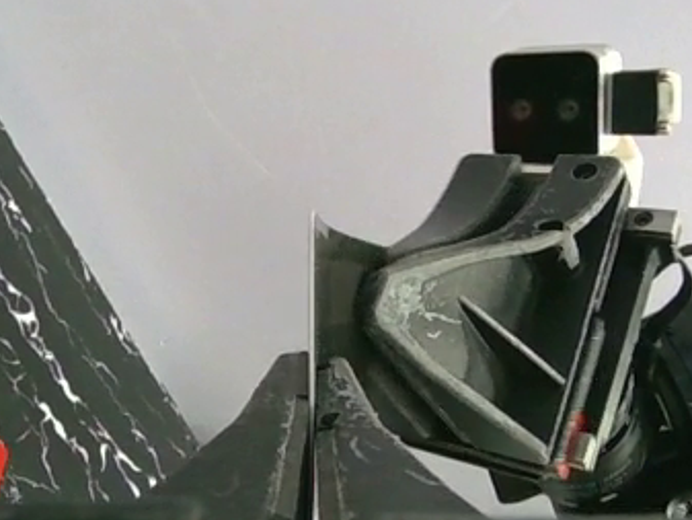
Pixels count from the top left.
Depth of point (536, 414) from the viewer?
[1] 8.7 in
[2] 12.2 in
[1] 8.7 in
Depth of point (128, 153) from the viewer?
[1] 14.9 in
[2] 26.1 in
[2] 26.1 in
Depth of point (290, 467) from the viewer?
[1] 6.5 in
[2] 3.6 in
[2] 3.6 in
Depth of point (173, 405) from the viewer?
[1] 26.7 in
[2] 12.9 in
[1] 26.7 in
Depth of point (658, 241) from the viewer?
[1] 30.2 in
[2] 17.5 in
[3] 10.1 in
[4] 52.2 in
[3] 10.1 in
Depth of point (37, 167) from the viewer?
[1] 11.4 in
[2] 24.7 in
[2] 24.7 in
